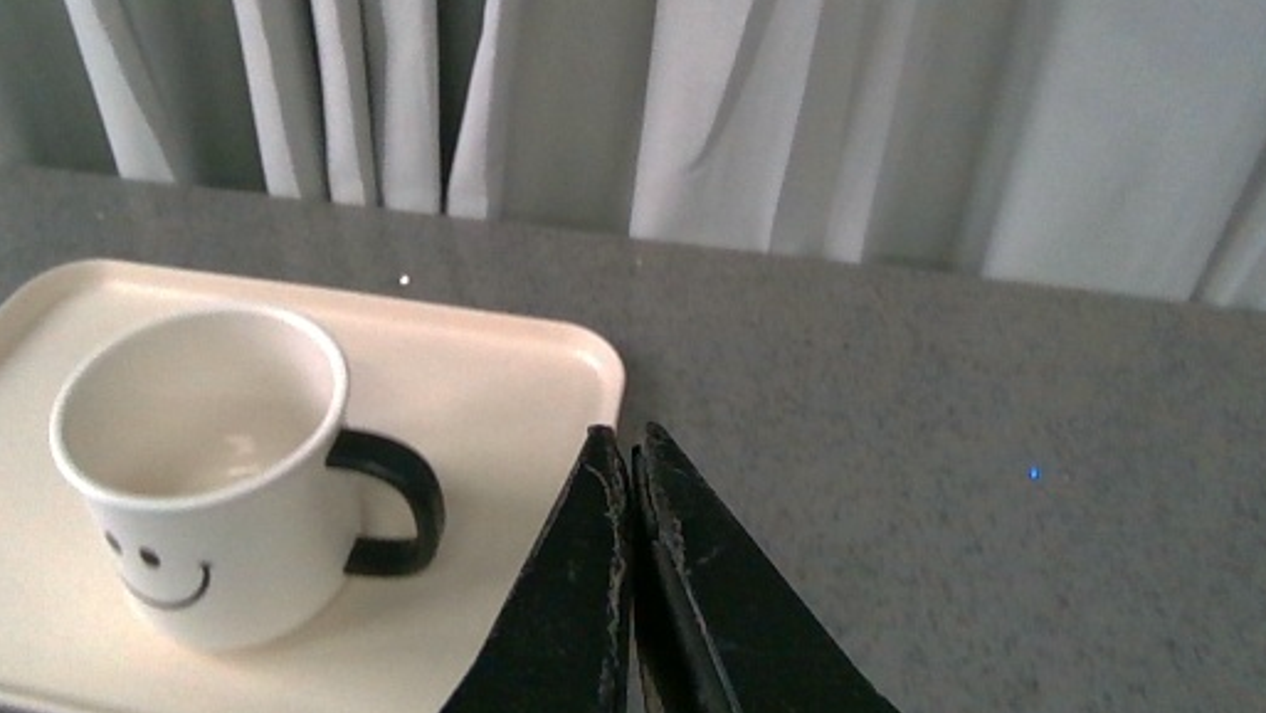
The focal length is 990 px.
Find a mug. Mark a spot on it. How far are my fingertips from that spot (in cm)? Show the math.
Where the fingertips would meet: pixel (625, 454), depth ≈ 10.0 cm
Mug: pixel (206, 445), depth ≈ 36.6 cm
Forward = object depth − fingertip depth = 36.6 − 10.0 = 26.6 cm
Right of the fingertips ≈ -13.6 cm
Down from the fingertips ≈ 5.6 cm
Total distance = √(forward² + right² + down²) = √(26.6² + (-13.6)² + 5.6²) = 30.4 cm
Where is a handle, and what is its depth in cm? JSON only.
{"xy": [368, 455], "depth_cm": 31.5}
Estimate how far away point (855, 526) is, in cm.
38.8
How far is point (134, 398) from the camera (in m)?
0.342
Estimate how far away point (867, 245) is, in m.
0.532
